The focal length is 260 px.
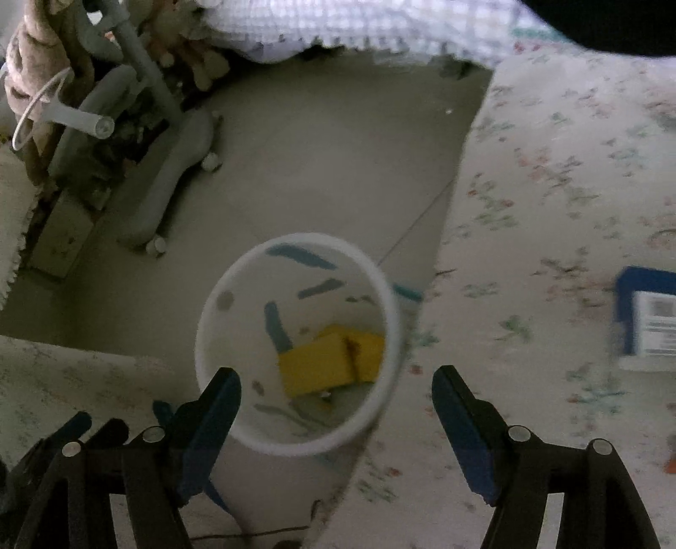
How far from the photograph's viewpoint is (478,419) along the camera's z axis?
6.9 centimetres

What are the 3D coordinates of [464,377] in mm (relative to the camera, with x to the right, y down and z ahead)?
(88, 65, 160)

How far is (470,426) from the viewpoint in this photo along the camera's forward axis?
6.8 cm

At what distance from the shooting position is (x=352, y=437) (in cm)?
18.4

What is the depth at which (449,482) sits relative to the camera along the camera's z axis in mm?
134

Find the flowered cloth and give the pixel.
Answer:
(549, 211)

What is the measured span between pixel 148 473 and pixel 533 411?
0.199m

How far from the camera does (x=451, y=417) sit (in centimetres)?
8.3

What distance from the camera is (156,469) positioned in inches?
1.88

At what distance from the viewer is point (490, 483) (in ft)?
0.166

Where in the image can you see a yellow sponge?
(315, 370)

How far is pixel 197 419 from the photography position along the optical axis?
0.071 metres

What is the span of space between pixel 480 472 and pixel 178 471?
0.084m

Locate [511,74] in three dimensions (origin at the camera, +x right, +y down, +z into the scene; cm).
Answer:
(22.1, -25.1, 21.6)
